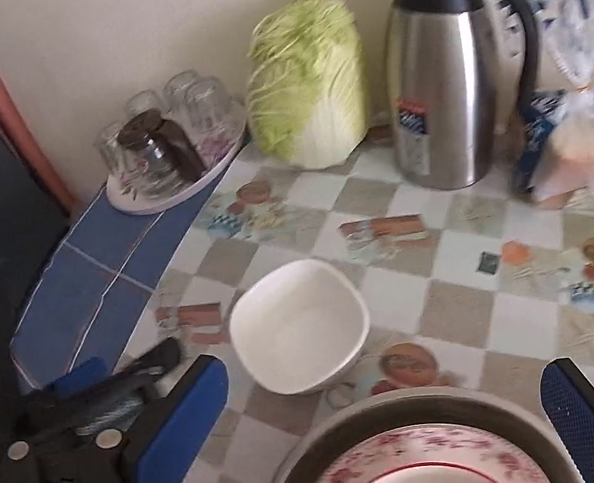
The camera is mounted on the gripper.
Who's farther from the camera here, the surface at (97, 327) or the surface at (474, 302)? -> Depth comparison of the surface at (97, 327) and the surface at (474, 302): the farther is the surface at (97, 327).
The surface at (192, 102) from the surface at (97, 327), distance, in mm? -> The surface at (192, 102) and the surface at (97, 327) are 350 mm apart.
camera to the surface at (186, 431) distance pls
(Unit: mm) -> The range from the camera to the surface at (186, 431) is 87 mm.
The surface at (389, 377) — depth, in mm? -> In this image, the depth of the surface at (389, 377) is roughly 308 mm.
